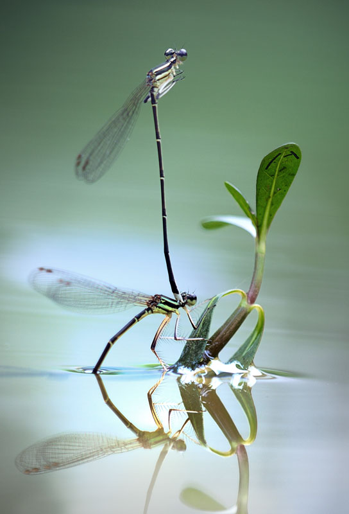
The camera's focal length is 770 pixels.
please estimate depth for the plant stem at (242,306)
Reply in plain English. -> It's 11.2 centimeters away.
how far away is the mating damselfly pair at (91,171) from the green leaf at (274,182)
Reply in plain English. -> approx 3.2 centimeters
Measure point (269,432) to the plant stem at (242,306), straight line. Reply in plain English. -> roughly 2.3 centimeters
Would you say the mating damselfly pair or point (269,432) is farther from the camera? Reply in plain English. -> Farther: the mating damselfly pair
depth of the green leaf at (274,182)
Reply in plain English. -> I'd say 11.1 centimeters.
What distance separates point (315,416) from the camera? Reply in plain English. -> It's roughly 9.9 centimeters from the lens.
